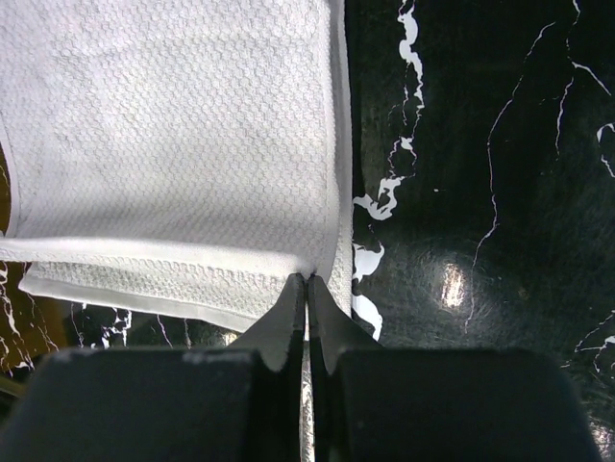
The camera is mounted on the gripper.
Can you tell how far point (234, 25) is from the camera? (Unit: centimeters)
Close to 16.8 cm.
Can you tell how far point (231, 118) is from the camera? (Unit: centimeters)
Close to 18.2 cm.
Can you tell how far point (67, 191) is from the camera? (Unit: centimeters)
Close to 23.7 cm.
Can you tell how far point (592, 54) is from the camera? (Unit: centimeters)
Close to 13.0 cm.
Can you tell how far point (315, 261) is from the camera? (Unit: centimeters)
Close to 18.4 cm.
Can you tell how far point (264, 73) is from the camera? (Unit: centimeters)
Close to 17.0 cm.
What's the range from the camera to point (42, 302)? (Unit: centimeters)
Roughly 31.7 cm.
